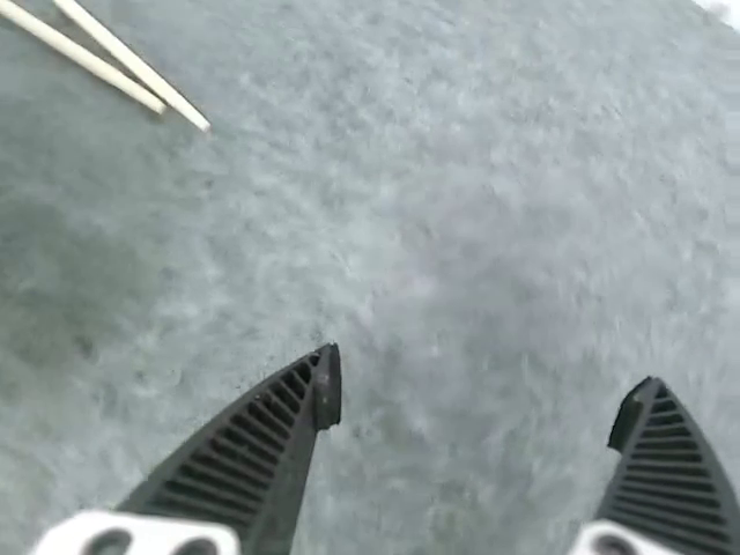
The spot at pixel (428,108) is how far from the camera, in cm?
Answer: 23.4
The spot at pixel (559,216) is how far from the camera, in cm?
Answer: 24.3
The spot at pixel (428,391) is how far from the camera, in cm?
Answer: 20.1
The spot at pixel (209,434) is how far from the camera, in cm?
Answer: 9.6
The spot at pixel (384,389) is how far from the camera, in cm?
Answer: 19.6
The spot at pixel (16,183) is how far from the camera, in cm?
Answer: 17.9
